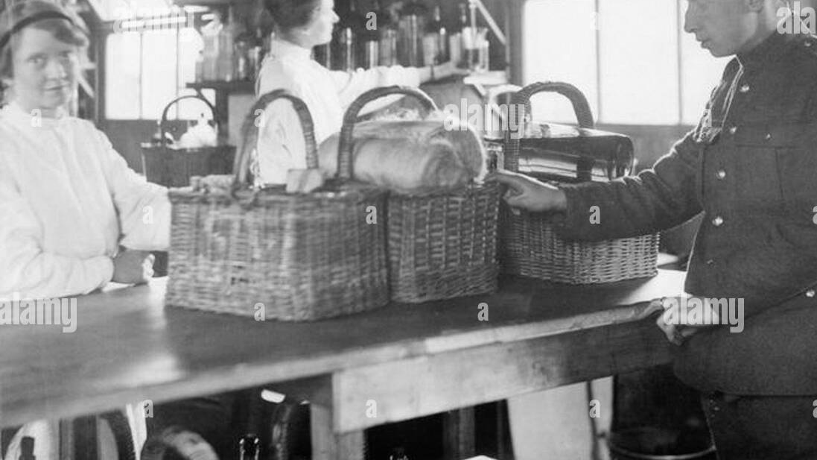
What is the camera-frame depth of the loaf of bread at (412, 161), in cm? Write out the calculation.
Opposite edges: (318, 158), (486, 154)
Real size parallel to the image plane ~ 31.3 cm
Apparent size = sqrt((486 - 318)**2 + (158 - 154)**2) = 168 px
Focal length ~ 1100 px
Distance = focal length * real size / apparent size = 1100 * 31.3 / 168 = 204.9 cm
